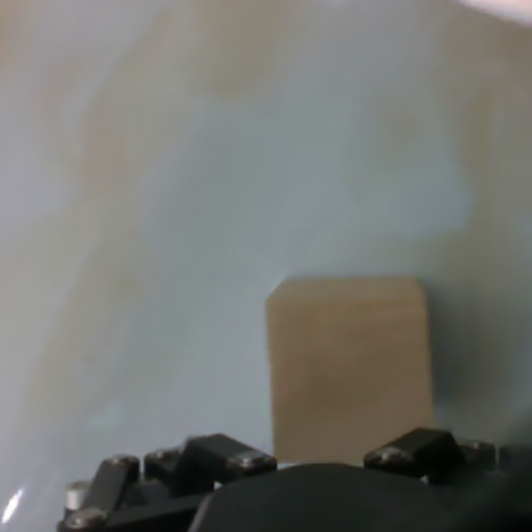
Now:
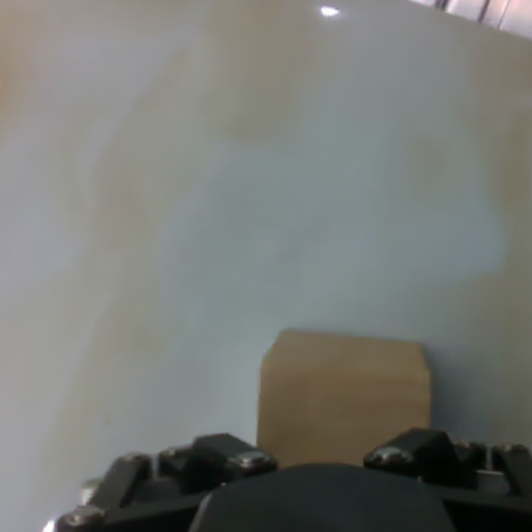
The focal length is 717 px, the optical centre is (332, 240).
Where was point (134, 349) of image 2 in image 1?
[113, 296]
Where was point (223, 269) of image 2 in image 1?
[200, 223]
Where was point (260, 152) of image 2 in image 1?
[238, 111]
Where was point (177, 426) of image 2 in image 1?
[151, 370]
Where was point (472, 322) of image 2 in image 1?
[434, 279]
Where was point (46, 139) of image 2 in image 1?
[36, 93]
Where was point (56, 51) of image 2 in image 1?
[48, 10]
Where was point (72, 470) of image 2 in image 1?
[49, 410]
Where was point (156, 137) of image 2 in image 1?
[140, 95]
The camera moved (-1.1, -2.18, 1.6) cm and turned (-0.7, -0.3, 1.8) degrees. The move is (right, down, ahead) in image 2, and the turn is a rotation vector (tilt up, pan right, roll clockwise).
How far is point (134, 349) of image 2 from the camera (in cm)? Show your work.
Same point in image 1: (113, 296)
Lens distortion: small
With the camera's turn undone = (113, 296) rotated by (0.7, 0.3, -1.8) degrees = (119, 294)
Parallax in y = 294 - 349 = -55 px
Pixels from centre = 294 - 240 = 54 px
Depth = (focal length · move down - pixels from centre · move ahead) / parallax = (717 · (-2.18) - 54 · 1.6) / (-55) = (-1563.06 - 86.4) / (-55) = -1649.46 / (-55) = 30.0 cm
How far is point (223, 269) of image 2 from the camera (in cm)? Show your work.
Same point in image 1: (200, 223)
Lens distortion: small
With the camera's turn undone = (200, 223) rotated by (0.7, 0.3, -1.8) degrees = (203, 218)
Parallax in y = 218 - 269 = -51 px
Pixels from centre = 218 - 240 = -22 px
Depth = (focal length · move down - pixels from centre · move ahead) / parallax = (717 · (-2.18) - (-22) · 1.6) / (-51) = (-1563.06 - (-35.2)) / (-51) = -1527.86 / (-51) = 30.0 cm
